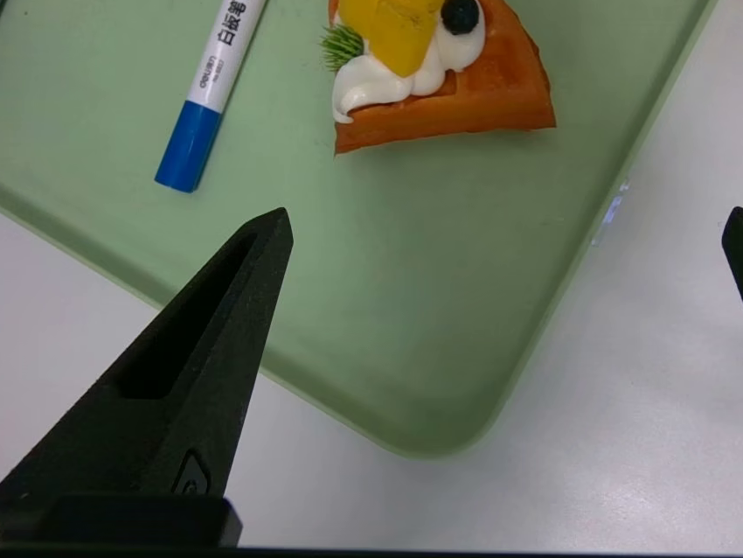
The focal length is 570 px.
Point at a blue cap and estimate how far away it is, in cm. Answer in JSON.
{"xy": [197, 123], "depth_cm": 24.3}
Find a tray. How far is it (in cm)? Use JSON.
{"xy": [446, 224], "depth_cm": 23.7}
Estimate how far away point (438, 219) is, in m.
0.238
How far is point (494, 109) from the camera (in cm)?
20.5
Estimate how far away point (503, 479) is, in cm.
22.9
